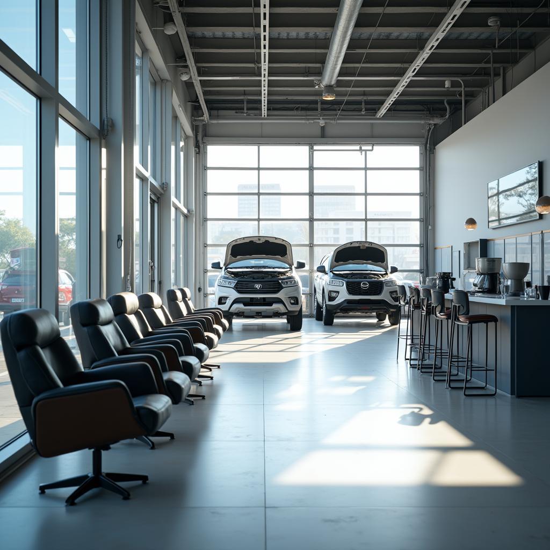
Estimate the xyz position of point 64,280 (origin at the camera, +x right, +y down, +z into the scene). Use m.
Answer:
(-1.75, 0.05, 5.02)

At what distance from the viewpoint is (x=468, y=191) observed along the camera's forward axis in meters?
13.0

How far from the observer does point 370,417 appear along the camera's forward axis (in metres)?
4.52

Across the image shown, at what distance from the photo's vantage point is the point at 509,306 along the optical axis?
5.38m

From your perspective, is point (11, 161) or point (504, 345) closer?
point (11, 161)

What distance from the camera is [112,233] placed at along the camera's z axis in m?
6.27

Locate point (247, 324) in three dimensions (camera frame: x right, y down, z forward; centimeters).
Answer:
(-59, 109, 1324)

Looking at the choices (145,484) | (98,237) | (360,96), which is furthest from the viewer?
(360,96)

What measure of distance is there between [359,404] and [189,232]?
9777mm

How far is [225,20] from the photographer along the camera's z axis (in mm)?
10133

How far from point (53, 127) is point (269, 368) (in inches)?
142

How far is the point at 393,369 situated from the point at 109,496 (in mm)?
4472

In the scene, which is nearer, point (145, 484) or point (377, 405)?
point (145, 484)

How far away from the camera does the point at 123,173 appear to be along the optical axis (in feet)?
21.0

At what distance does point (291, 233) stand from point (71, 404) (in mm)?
13251

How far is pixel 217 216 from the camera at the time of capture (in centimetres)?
1569

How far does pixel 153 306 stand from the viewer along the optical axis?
5.91 m

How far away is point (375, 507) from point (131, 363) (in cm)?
151

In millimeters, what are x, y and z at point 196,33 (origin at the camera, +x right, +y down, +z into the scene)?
(-1361, -4215, 10539)

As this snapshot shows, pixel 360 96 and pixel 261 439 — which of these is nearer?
pixel 261 439

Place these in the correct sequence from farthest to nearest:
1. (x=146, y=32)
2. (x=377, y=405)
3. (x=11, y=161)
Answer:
(x=146, y=32) → (x=377, y=405) → (x=11, y=161)

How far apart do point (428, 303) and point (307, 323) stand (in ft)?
21.7

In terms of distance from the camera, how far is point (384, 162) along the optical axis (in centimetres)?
1586
